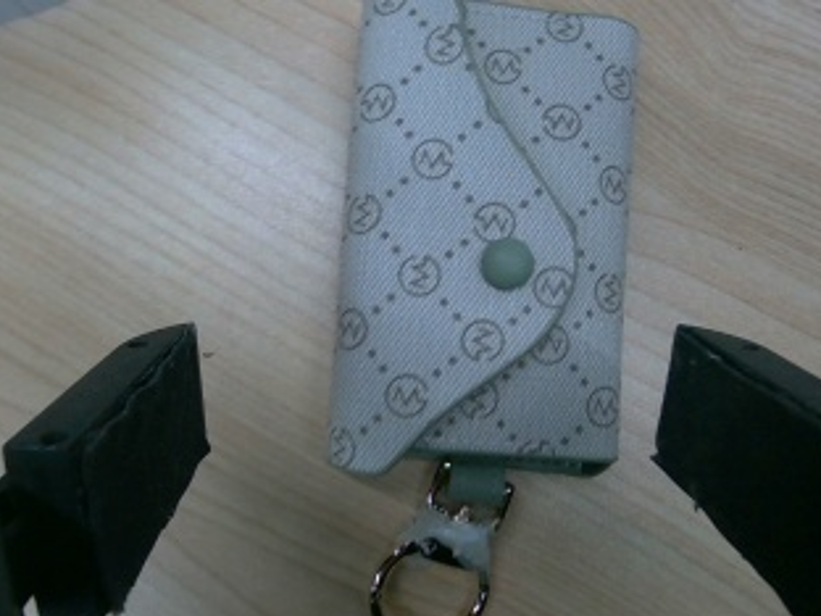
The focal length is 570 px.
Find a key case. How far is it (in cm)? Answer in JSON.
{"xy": [482, 238], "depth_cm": 11.5}
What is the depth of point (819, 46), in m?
0.15
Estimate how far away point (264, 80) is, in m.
0.14
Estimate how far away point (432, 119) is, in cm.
11.7
